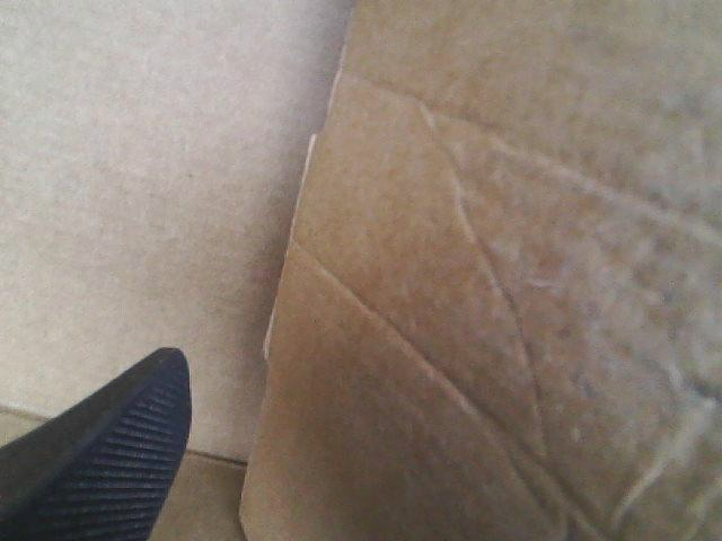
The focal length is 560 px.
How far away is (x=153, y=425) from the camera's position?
0.103 meters

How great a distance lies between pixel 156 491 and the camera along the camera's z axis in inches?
4.19

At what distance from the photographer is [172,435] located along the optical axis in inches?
4.40

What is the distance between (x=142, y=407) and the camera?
0.098 metres

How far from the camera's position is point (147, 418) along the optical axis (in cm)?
10.0

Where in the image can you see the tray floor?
[147,192]

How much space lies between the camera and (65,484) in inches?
2.92

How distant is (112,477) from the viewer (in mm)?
88
